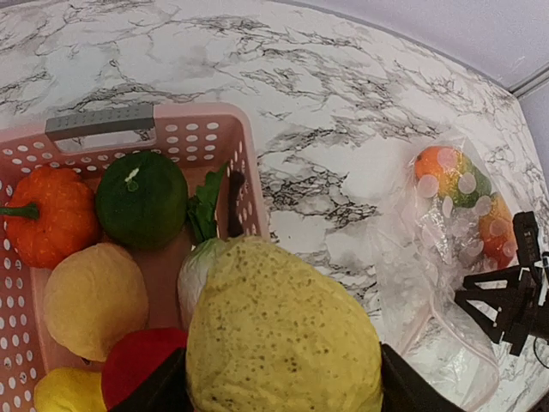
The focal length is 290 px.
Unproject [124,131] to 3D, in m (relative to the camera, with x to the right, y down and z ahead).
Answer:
(-0.109, -0.057, 0.180)

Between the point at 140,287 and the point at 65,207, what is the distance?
0.079m

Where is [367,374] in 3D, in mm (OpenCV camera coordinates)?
(24, 44, 68)

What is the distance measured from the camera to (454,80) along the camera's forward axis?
43.8cm

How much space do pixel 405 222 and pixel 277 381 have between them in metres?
0.293

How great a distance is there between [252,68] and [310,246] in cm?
21.0

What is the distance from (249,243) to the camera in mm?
94

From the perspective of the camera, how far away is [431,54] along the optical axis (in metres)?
0.438

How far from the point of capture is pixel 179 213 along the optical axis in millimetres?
201

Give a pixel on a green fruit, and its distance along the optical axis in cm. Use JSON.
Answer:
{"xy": [141, 197], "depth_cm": 18.4}

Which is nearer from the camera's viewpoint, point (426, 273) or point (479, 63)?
point (426, 273)

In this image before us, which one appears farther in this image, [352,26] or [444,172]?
[352,26]

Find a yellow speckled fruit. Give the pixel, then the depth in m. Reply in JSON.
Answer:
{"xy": [283, 335], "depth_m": 0.068}

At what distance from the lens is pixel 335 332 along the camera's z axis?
0.071 m

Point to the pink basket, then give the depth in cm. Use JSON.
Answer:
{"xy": [206, 129], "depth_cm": 19.9}

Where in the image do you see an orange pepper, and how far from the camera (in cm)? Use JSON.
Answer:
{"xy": [51, 215], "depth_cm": 16.0}

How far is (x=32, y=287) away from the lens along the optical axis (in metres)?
0.182

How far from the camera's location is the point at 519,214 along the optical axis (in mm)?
226

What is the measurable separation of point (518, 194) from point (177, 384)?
1.983 feet

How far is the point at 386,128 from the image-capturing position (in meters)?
0.342

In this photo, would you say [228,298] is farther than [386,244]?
No
